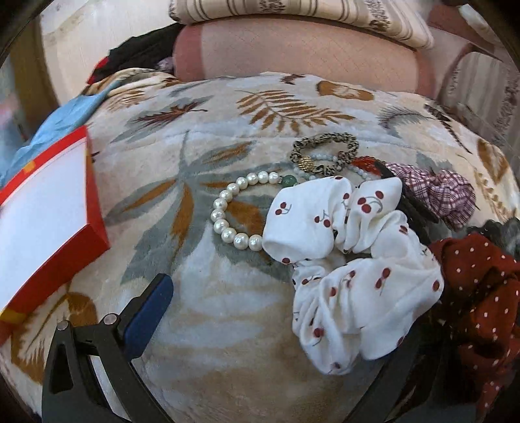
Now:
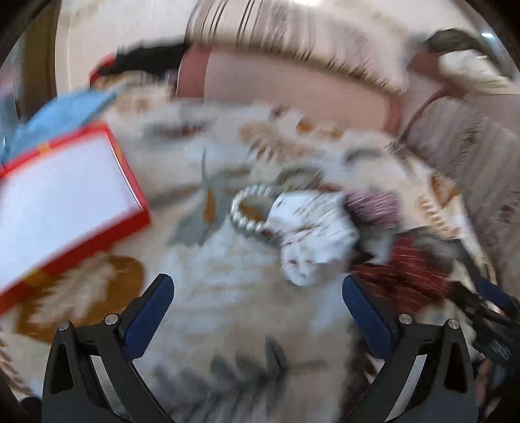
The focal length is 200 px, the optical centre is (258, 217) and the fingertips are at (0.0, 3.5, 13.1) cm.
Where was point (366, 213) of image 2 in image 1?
[440, 204]
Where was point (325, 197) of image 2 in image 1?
[362, 181]
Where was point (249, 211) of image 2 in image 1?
[242, 210]
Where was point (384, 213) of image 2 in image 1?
[459, 204]
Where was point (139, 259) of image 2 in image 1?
[93, 299]
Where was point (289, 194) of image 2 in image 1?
[299, 186]
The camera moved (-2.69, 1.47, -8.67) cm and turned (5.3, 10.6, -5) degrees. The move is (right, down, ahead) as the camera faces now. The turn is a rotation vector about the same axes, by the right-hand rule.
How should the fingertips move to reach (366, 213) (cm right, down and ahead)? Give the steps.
In image 1: (440, 204)
Lens distortion: significant, but it mostly cancels in the depth
Without the rotation = (440, 204) rotated by (-5.3, -10.6, 5) degrees = (381, 235)
Disparity in y = 235 - 213 = 22 px
Pixels from centre = 235 - 217 = 18 px
Depth = (focal length * move down - pixels from centre * move ahead) / disparity = (200 * 1.47 - 18 * (-8.67)) / 22 = (294 - (-156.06)) / 22 = 450.06 / 22 = 20.5 cm
Right of the camera: about 12.2 cm
Down from the camera: about -0.5 cm
Offset = (right, down, depth) - fingertips = (12.2, -0.5, 20.5) - (0.0, 3.5, 13.1) = (12.2, -4.0, 7.4) cm
If I closed now, would that point be between the fingertips? no
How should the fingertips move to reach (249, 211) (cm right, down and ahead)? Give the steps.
In image 1: (242, 210)
Lens distortion: small
Without the rotation = (242, 210) rotated by (-5.3, -10.6, 5) degrees = (204, 226)
Disparity in x = 204 - 249 = -45 px
Pixels from centre = 204 - 258 = -54 px
Depth = (focal length * move right - pixels from centre * move ahead) / disparity = (200 * (-2.69) - (-54) * (-8.67)) / (-45) = (-538 - 468.18) / (-45) = -1006.18 / (-45) = 22.4 cm
Right of the camera: about -1.1 cm
Down from the camera: about -0.8 cm
Offset = (right, down, depth) - fingertips = (-1.1, -0.8, 22.4) - (0.0, 3.5, 13.1) = (-1.1, -4.3, 9.3) cm
If I closed now, would that point be between the fingertips? no
